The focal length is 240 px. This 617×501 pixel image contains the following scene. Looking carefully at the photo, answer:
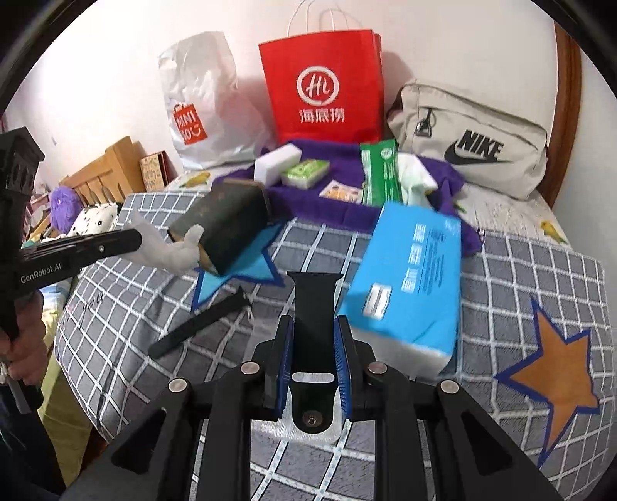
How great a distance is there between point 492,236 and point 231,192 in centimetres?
35.2

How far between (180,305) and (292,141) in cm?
39.9

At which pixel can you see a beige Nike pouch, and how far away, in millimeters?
[468,143], 318 millimeters

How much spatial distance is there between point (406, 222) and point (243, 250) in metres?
0.197

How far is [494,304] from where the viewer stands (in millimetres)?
198

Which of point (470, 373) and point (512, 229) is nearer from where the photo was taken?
point (470, 373)

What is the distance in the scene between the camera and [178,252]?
0.177 meters

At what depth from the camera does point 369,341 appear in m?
0.155

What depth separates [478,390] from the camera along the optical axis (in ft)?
0.467

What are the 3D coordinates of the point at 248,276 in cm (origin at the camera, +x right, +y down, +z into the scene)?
(-7.3, 1.7, 26.4)

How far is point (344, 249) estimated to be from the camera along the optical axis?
0.279m

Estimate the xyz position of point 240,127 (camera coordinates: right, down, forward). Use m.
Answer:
(-0.157, -0.288, 0.431)

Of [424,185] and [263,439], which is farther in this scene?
[424,185]

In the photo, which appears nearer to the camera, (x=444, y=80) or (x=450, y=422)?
(x=450, y=422)

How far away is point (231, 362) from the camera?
19.4cm

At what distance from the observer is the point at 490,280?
0.217m

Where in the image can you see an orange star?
[555, 370]

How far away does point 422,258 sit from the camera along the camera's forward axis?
7.08 inches

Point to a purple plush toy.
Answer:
(65,206)

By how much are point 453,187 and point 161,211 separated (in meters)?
0.521
